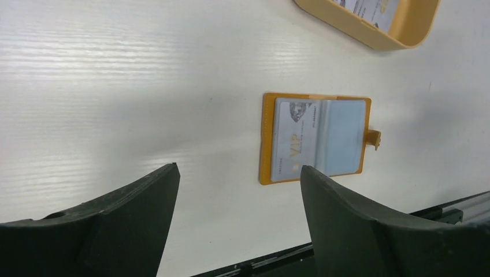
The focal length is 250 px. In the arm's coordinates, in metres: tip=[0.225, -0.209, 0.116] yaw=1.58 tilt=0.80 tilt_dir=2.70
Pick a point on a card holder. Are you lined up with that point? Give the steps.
Card holder: pixel (317, 135)
Where the gripper would land, going straight down: (199, 139)
Gap right in the picture ≈ 0.141 m
Gap up in the picture ≈ -0.005 m
Picture right, in the arm's axes = (cos(yaw), sin(yaw)) = (cos(1.58), sin(1.58)) = (-0.009, 1.000)
Picture up, in the arm's axes = (-sin(yaw), cos(yaw)) = (-1.000, -0.009)
Move = gap right · picture right + gap up · picture up = 0.141 · (-0.009, 1.000) + (-0.005) · (-1.000, -0.009) = (0.004, 0.141) m
Goal = tip + move = (0.225, -0.209) + (0.004, 0.141) = (0.229, -0.068) m
Distance to move = √(0.004² + 0.141²) = 0.141 m
Lined up (within 0.02 m)? 0.141 ≥ 0.02, so no
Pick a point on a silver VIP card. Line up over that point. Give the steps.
Silver VIP card: pixel (296, 115)
Where the gripper would land, going straight down: (199, 139)
Gap right in the picture ≈ 0.109 m
Gap up in the picture ≈ 0.020 m
Picture right, in the arm's axes = (cos(yaw), sin(yaw)) = (cos(1.58), sin(1.58)) = (-0.009, 1.000)
Picture up, in the arm's axes = (-sin(yaw), cos(yaw)) = (-1.000, -0.009)
Move = gap right · picture right + gap up · picture up = 0.109 · (-0.009, 1.000) + 0.020 · (-1.000, -0.009) = (-0.021, 0.109) m
Goal = tip + move = (0.225, -0.209) + (-0.021, 0.109) = (0.204, -0.100) m
Distance to move = √((-0.021)² + 0.109²) = 0.111 m
Lined up already (within 0.02 m)? 0.111 ≥ 0.02, so no
